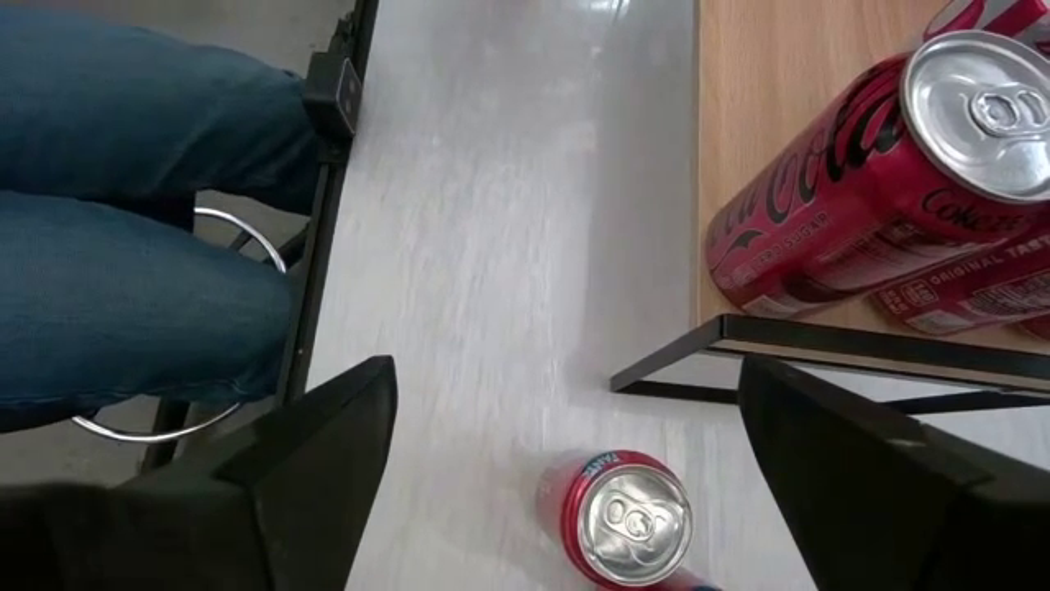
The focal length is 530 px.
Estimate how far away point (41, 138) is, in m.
0.476
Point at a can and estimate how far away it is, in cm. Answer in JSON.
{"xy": [906, 183], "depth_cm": 14.8}
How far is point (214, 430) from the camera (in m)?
0.957
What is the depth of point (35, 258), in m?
0.436
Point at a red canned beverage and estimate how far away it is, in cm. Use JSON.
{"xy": [986, 289], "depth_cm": 20.0}
